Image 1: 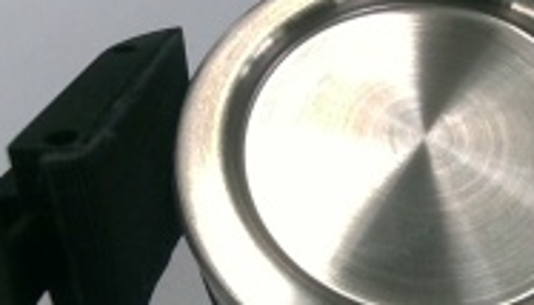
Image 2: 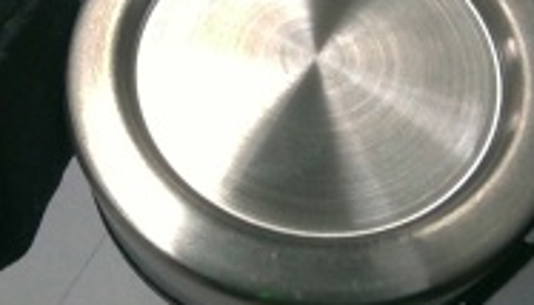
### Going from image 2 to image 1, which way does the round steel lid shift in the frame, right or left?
right

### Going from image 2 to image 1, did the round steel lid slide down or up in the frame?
down

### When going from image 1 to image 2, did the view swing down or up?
down

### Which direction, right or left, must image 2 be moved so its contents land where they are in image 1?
right

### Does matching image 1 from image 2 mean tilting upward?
yes

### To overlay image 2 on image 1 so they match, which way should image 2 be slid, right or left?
right

